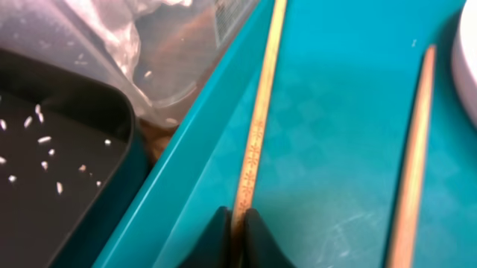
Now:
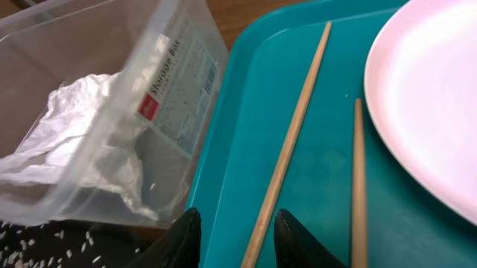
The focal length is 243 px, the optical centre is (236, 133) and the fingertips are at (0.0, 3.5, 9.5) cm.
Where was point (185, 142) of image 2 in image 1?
[222, 18]
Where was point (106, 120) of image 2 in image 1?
out of view
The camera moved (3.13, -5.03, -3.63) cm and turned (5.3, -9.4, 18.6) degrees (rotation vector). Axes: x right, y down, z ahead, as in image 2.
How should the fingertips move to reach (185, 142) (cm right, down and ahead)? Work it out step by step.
Same point in image 1: (222, 18)
Lens distortion: small
Corrected for the turn = (222, 18) rotated by (-5.3, 9.4, -18.6) degrees = (230, 48)
Shift in y = 48 - 142 = -94 px
Pixels from centre = 48 - 133 = -85 px
Depth = (focal length * move down - pixels from centre * move ahead) / shift = (243 * (-5.03) - (-85) * (-3.63)) / (-94) = (-1222.29 - 308.55) / (-94) = -1530.84 / (-94) = 16.3 cm
Right of the camera = (x - centre x) * depth / focal length = (185 - 236) * 16.3 / 243 = -3.4 cm
Down from the camera = (y - centre y) * depth / focal length = (142 - 133) * 16.3 / 243 = 0.6 cm
Offset = (right, down, depth) - fingertips = (-3.4, 0.6, 16.3) - (0.0, 3.5, 9.5) = (-3.4, -2.9, 6.8) cm
Between the fingers? no
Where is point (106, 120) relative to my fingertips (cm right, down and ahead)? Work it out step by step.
Same point in image 1: out of view, so can't triangulate
Depth by eye ~ 11.2 cm
Right of the camera = (x - centre x) * depth / focal length = (106 - 236) * 11.2 / 243 = -6.0 cm
Down from the camera = (y - centre y) * depth / focal length = (120 - 133) * 11.2 / 243 = -0.6 cm
Offset = (right, down, depth) - fingertips = (-6.0, -0.6, 11.2) - (0.0, 3.5, 9.5) = (-6.0, -4.1, 1.7) cm
Between the fingers? no
